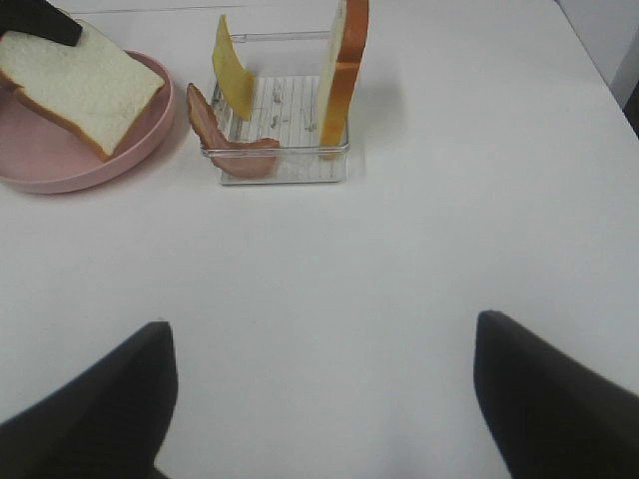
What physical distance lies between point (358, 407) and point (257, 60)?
401 millimetres

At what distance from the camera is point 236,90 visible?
528mm

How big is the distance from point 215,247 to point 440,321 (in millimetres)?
197

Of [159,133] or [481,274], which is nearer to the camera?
[481,274]

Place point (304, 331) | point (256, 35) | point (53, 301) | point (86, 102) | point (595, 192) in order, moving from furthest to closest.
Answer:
point (256, 35), point (86, 102), point (595, 192), point (53, 301), point (304, 331)

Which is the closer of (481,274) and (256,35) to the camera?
(481,274)

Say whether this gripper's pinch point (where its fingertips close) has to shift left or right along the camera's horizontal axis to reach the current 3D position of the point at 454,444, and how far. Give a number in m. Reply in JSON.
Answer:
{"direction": "right", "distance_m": 0.086}

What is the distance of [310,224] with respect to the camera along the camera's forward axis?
1.454 ft

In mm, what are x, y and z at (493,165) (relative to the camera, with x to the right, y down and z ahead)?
(165, -53, 475)

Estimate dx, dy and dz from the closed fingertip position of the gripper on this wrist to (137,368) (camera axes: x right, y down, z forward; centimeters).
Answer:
(-3.5, -0.3, -2.4)

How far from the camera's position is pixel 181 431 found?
336mm

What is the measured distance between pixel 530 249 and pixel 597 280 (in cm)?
5.3

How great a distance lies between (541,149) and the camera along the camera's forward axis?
1.592 ft

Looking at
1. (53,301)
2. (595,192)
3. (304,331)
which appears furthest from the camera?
(595,192)

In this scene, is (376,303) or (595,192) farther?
(595,192)

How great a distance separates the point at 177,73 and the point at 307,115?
0.178 meters

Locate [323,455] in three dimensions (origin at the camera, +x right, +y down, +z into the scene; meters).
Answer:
(0.003, 0.150, 0.321)

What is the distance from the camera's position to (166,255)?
1.407ft

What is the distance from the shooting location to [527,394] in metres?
0.096

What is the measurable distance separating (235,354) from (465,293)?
0.597ft

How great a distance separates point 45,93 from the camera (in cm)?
46.1

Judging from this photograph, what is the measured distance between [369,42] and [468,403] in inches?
17.49

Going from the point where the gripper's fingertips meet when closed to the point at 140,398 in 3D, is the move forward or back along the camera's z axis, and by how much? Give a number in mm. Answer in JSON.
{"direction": "back", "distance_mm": 23}

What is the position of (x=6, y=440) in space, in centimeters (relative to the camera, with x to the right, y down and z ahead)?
(-4.4, 3.1, 7.1)

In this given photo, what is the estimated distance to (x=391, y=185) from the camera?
0.467 m

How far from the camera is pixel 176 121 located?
21.36 inches

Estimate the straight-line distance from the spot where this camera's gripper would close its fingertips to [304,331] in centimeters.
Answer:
26.2
